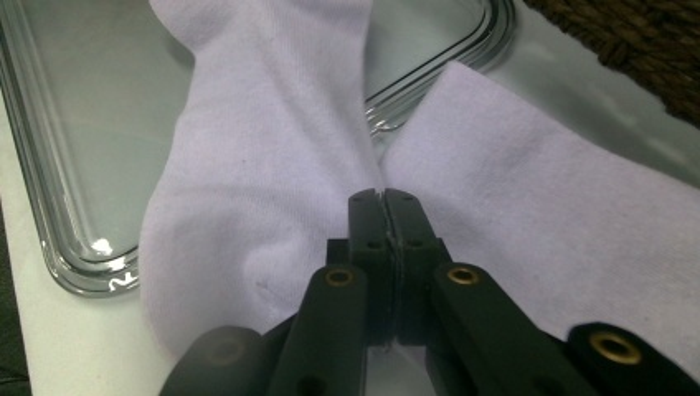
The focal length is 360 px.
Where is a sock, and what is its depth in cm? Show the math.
Position in the image: (271, 160)
Edges: (162, 177), (380, 177)
Size in pixels = 380 - 162 = 218 px
Physical size ≈ 6.9 cm
Distance from the camera = focal length × physical size / size in pixels = 360 × 6.9 / 218 = 11.4 cm
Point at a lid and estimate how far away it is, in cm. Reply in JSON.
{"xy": [96, 75], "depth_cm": 16.8}
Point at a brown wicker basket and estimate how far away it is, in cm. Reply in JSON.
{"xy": [639, 33], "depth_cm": 11.1}
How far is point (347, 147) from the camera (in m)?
0.105
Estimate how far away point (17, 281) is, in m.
0.131
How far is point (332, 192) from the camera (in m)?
0.101
